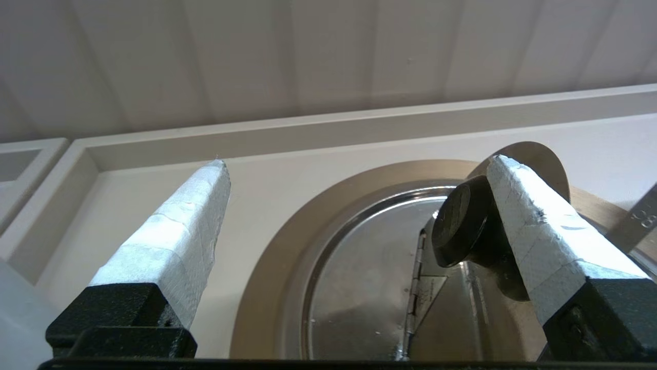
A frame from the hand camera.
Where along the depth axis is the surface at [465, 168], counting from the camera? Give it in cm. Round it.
22
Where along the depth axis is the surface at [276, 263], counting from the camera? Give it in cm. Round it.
17
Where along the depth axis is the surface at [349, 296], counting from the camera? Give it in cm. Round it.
16
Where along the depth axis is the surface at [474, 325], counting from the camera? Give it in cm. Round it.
15
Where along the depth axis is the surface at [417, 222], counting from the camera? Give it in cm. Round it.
19
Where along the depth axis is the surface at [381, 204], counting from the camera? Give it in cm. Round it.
20
